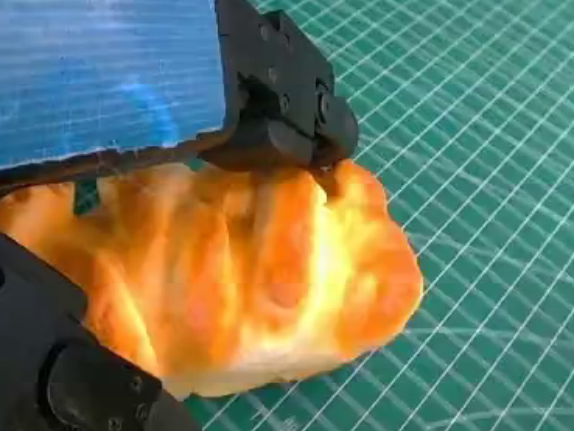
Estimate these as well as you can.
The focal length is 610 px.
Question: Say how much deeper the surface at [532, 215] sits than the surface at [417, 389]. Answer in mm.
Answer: approximately 43 millimetres

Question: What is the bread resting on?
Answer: The bread is on a green mat with white grid lines.

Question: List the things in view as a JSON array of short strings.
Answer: ["bread", "green mat with white grid lines", "black gripper parts", "blue panel"]

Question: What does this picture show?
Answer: A close-up view from a gripper shows its black parts and a blue panel over a golden-brown piece of bread on a green mat with white lines.

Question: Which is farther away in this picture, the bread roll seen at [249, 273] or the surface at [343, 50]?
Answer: the surface at [343, 50]

